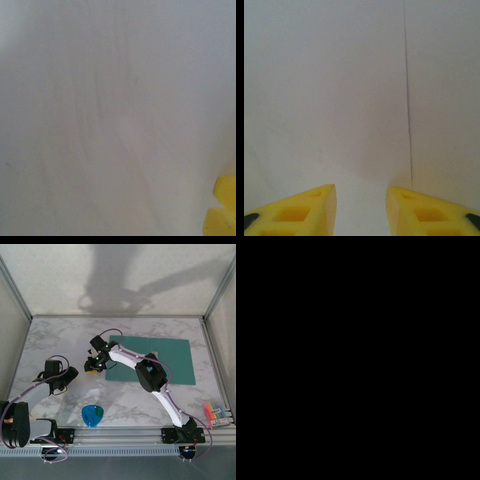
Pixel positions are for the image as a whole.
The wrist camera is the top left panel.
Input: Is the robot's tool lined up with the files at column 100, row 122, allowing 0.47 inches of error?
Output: no
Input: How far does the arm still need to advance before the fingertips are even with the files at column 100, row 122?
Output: 34 millimeters
